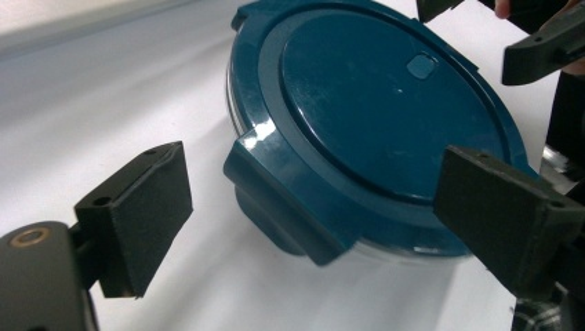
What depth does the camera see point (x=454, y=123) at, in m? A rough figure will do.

0.14

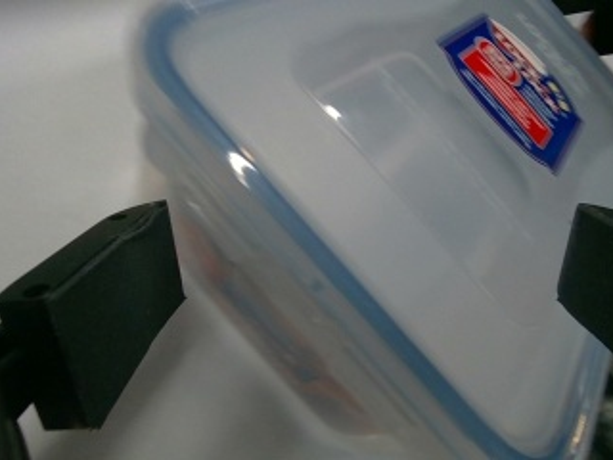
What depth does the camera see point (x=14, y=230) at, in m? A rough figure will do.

0.12

